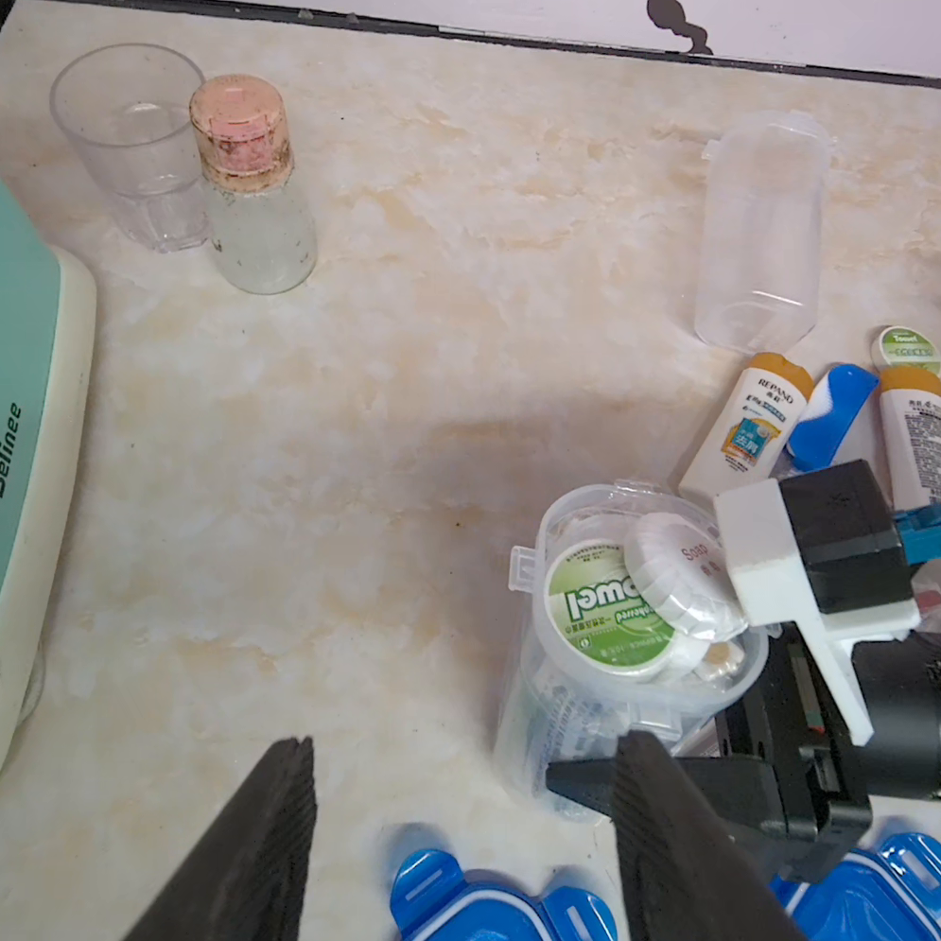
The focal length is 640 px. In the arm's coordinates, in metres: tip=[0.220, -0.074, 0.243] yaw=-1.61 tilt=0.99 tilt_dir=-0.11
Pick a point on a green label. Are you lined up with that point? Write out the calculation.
Green label: at (604, 617)
Where the gripper would land, going straight down: (410, 790)
Error right in the image ≈ 0.055 m
Error up in the image ≈ 0.043 m
Image right, in the arm's axes = (cos(yaw), sin(yaw)) = (cos(-1.61), sin(-1.61)) = (-0.039, -0.999)
Image up, in the arm's axes = (-sin(yaw), cos(yaw)) = (0.999, -0.039)
Move = error right * image right + error up * image up = 0.055 * (-0.039, -0.999) + 0.043 * (0.999, -0.039) = (0.041, -0.057) m
Target = tip + move = (0.220, -0.074) + (0.041, -0.057) = (0.261, -0.131) m
Length of the move = sqrt(0.041^2 + (-0.057)^2) = 0.070 m
Lined up (within 0.02 m)? 0.070 >= 0.02, so no
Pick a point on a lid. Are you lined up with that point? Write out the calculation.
Lid: at (238, 109)
Where the gripper would land, going straight down: (410, 790)
Error right in the image ≈ -0.100 m
Error up in the image ≈ 0.284 m
Image right, in the arm's axes = (cos(yaw), sin(yaw)) = (cos(-1.61), sin(-1.61)) = (-0.039, -0.999)
Image up, in the arm's axes = (-sin(yaw), cos(yaw)) = (0.999, -0.039)
Move = error right * image right + error up * image up = -0.100 * (-0.039, -0.999) + 0.284 * (0.999, -0.039) = (0.288, 0.089) m
Target = tip + move = (0.220, -0.074) + (0.288, 0.089) = (0.508, 0.015) m
Length of the move = sqrt(0.288^2 + 0.089^2) = 0.301 m
Lined up (within 0.02 m)? 0.301 >= 0.02, so no
